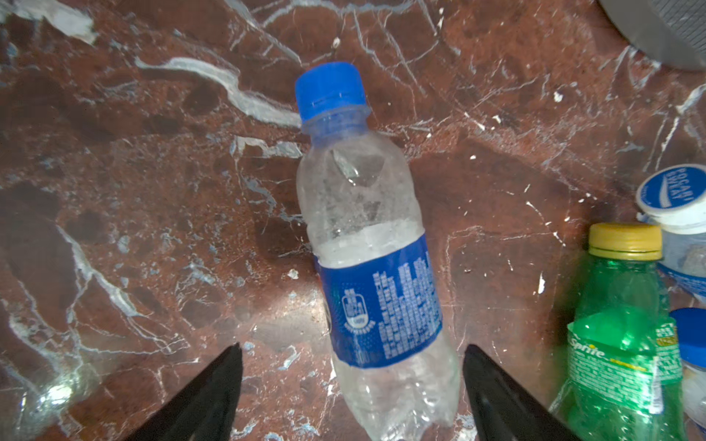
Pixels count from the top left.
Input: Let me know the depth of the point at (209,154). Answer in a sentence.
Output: That's 12.8 cm.
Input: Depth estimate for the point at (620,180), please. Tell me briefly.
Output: Estimated at 16.8 cm.
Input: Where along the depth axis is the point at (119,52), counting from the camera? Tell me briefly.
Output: Approximately 11.7 cm.
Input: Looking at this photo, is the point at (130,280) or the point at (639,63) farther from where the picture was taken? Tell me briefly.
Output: Probably the point at (639,63).
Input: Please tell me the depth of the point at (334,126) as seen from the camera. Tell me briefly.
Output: Around 10.3 cm.
